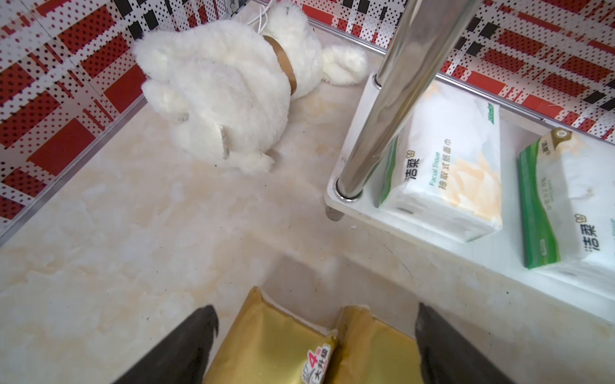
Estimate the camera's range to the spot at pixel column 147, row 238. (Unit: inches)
I'd say 10.3 inches.
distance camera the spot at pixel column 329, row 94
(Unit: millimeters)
Close to 374 millimeters.
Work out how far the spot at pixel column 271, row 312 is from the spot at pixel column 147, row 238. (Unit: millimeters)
approx 174 millimeters
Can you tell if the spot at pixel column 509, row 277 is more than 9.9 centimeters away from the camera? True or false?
True
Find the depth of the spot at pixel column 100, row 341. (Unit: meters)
0.223 meters from the camera.
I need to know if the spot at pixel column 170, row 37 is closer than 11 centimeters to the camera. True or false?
False
